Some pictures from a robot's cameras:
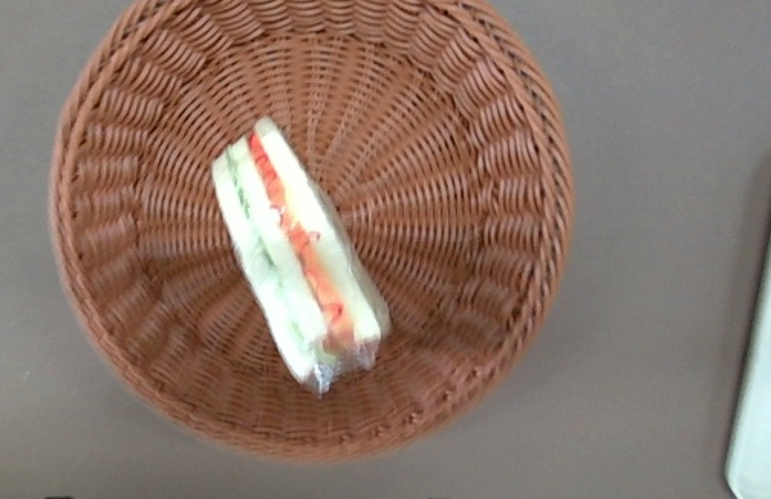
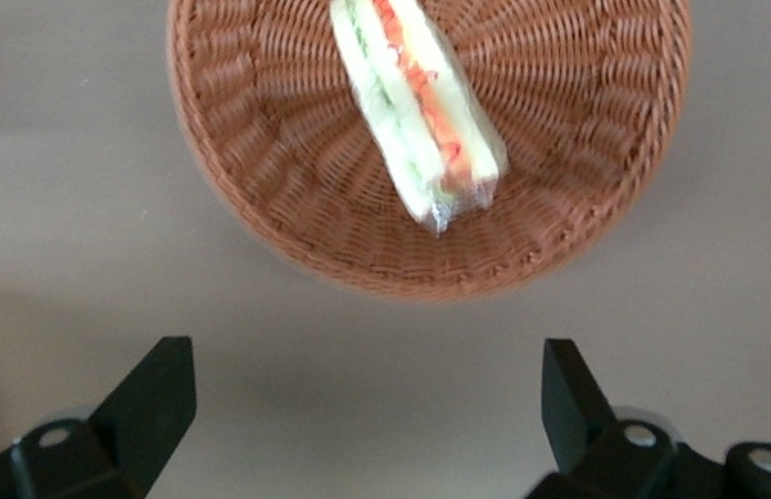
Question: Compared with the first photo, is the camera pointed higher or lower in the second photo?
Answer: lower

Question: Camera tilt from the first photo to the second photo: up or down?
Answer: down

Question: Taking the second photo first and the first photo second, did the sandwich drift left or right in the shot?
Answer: left

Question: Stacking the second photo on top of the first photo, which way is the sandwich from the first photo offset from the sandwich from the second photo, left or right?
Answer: left

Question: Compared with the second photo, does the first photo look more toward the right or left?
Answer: right

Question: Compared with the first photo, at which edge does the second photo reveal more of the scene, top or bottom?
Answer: bottom

